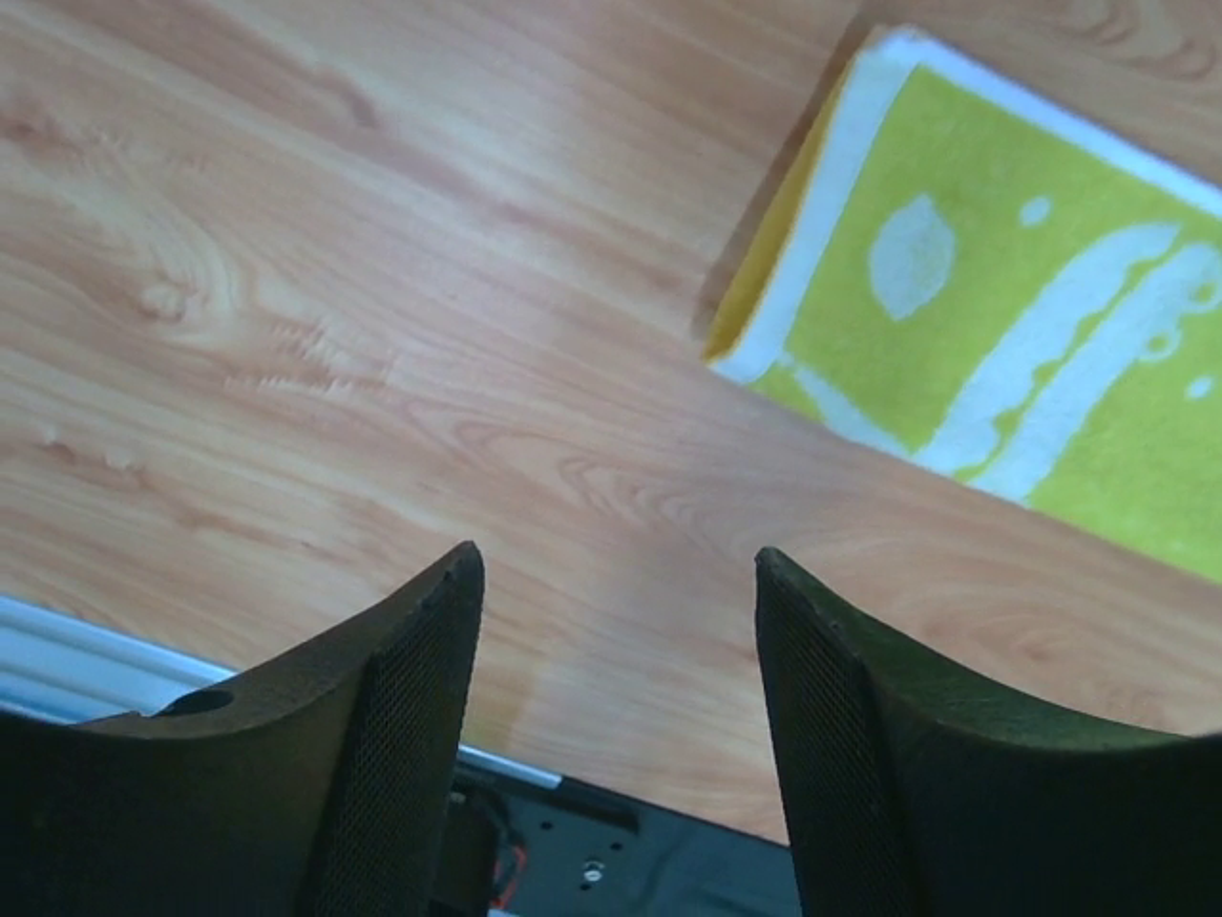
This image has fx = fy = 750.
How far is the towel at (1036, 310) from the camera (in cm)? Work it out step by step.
Physical size ≈ 12.3 cm
Endpoints: (953, 476), (1122, 139)
Size in pixels = sqrt((1122 - 953)^2 + (476 - 139)^2) = 377 px
Distance = focal length * physical size / size in pixels = 750 * 12.3 / 377 = 24.5 cm
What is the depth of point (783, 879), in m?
0.421
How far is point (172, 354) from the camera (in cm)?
27.0
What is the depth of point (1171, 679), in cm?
34.9
